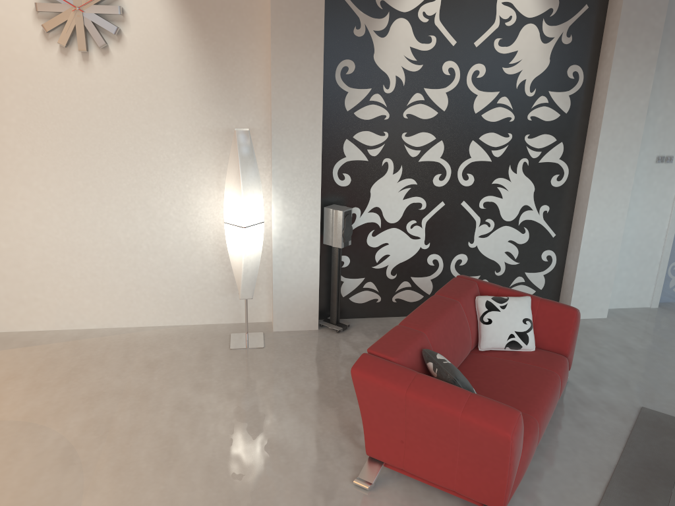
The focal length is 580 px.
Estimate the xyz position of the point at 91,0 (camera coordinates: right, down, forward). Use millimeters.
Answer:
(-1776, -1824, 4217)

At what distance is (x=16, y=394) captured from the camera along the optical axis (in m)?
4.13

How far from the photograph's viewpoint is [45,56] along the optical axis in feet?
14.3

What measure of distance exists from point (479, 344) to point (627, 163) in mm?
2336

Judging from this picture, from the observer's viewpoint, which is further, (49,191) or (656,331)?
(656,331)

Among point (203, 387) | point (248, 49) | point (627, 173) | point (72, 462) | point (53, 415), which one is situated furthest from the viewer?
point (627, 173)

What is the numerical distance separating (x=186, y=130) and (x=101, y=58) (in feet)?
2.62

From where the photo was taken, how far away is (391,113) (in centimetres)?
489

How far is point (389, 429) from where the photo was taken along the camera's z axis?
3.25 metres

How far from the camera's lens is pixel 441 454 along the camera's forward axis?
3118 millimetres

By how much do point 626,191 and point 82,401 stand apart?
4783 millimetres

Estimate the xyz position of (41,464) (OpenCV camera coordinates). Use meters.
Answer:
(-1.74, 1.25, 3.45)

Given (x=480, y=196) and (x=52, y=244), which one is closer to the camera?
(x=52, y=244)

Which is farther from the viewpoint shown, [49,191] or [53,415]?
[49,191]

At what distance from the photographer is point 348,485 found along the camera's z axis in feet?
11.0

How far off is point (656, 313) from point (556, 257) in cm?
120

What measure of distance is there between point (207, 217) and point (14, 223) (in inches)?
60.2

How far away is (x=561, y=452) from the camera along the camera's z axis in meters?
3.69

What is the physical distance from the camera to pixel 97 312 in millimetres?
5074

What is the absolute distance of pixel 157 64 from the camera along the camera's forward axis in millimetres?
4499

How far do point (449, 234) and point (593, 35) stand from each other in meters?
2.05

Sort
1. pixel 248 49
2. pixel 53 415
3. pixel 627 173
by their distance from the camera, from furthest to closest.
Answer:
pixel 627 173 > pixel 248 49 > pixel 53 415

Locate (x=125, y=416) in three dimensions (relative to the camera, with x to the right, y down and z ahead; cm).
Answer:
(-142, 110, 391)
